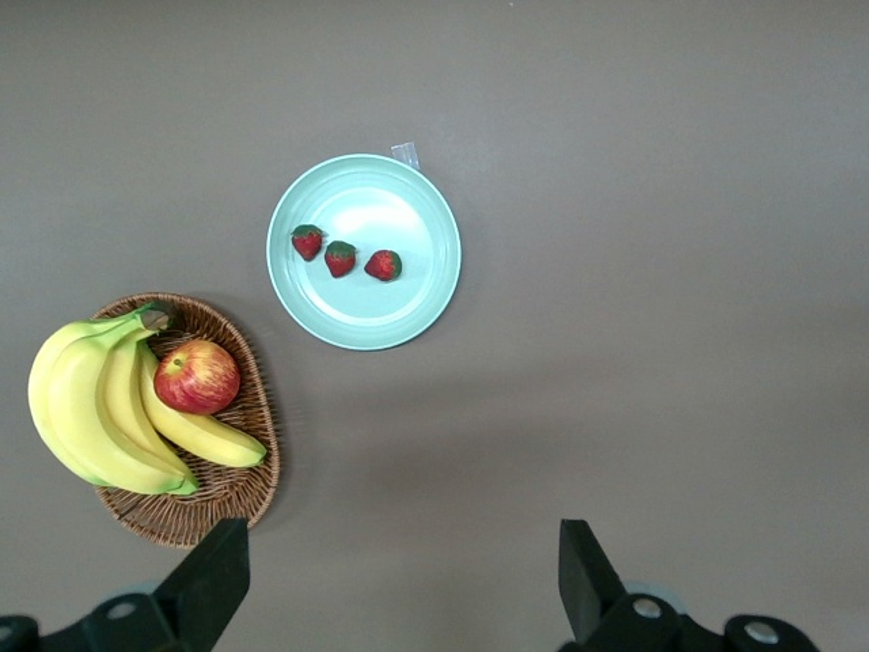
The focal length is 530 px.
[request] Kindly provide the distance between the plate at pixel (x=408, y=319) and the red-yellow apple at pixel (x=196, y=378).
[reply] 21.6 centimeters.
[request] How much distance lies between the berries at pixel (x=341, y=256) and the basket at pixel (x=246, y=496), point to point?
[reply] 28.4 centimeters.
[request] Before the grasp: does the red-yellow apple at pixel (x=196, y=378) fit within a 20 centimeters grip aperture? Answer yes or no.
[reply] Yes.
